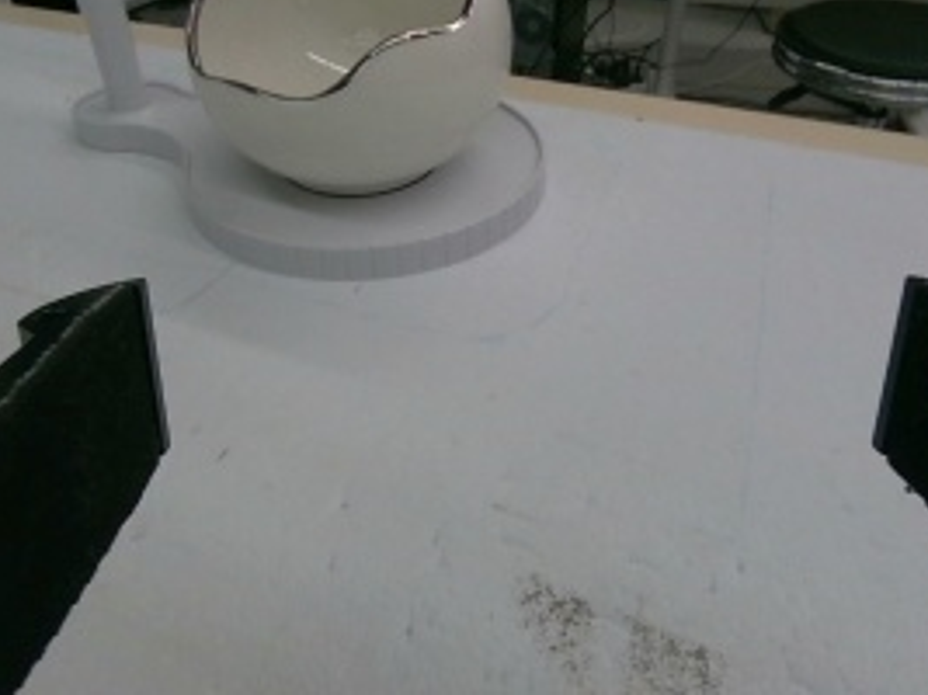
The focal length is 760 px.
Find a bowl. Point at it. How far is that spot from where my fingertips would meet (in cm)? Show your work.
Where the fingertips would meet: pixel (496, 321), depth ~ 11.2 cm
Bowl: pixel (349, 33), depth ~ 36.4 cm
Forward = object depth - fingertip depth = 36.4 - 11.2 = 25.2 cm
Right of the fingertips ~ -5.1 cm
Down from the fingertips ~ -12.4 cm
Distance = sqrt(forward**2 + right**2 + down**2) = sqrt(25.2**2 + (-5.1)**2 + (-12.4)**2) = 28.5 cm
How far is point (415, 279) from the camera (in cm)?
30.1
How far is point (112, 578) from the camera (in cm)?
19.8
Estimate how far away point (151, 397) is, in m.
0.090
